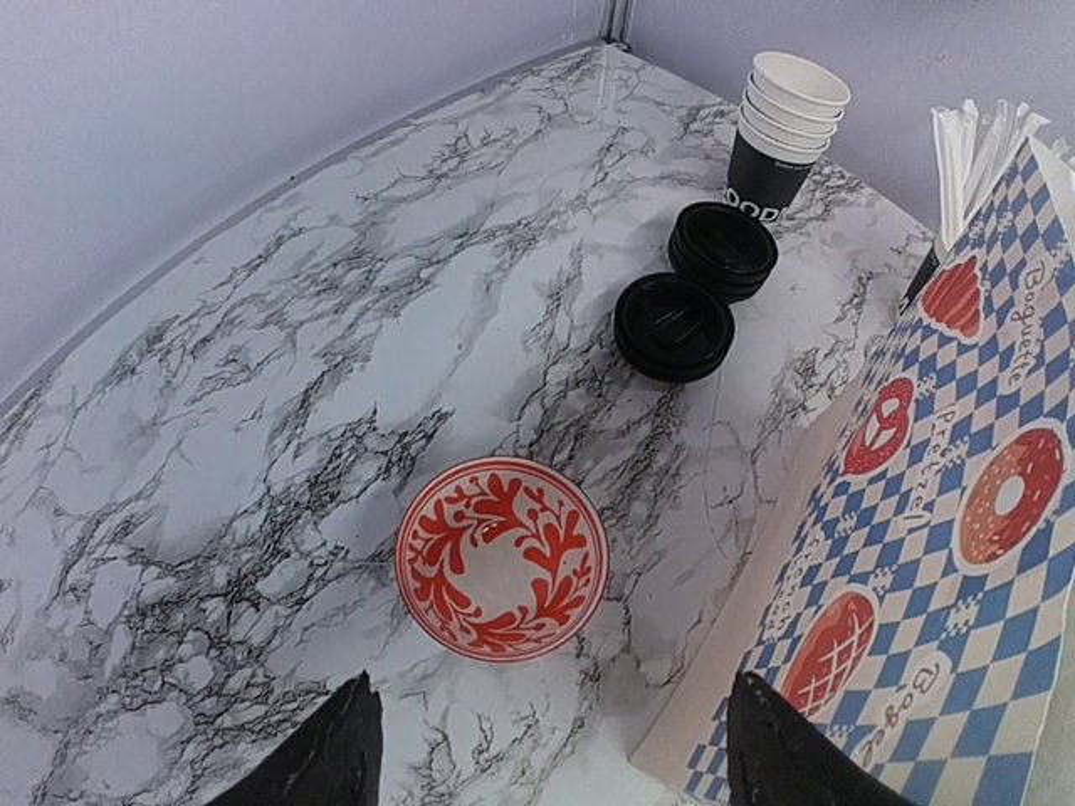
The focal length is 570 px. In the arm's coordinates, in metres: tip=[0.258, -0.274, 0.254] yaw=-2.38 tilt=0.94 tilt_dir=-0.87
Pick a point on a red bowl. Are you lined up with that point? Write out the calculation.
Red bowl: at (501, 546)
Spot straight below the gripper: (524, 707)
Error right in the picture ~ -0.015 m
Error up in the picture ~ 0.097 m
Picture right, in the arm's axes = (cos(yaw), sin(yaw)) = (cos(-2.38), sin(-2.38)) = (-0.724, -0.690)
Picture up, in the arm's axes = (-sin(yaw), cos(yaw)) = (0.690, -0.724)
Move = error right * picture right + error up * picture up = -0.015 * (-0.724, -0.690) + 0.097 * (0.690, -0.724) = (0.078, -0.060) m
Goal = tip + move = (0.258, -0.274) + (0.078, -0.060) = (0.336, -0.334) m
Length of the move = sqrt(0.078**2 + (-0.060)**2) = 0.098 m
Lined up (within 0.02 m)? 0.098 >= 0.02, so no
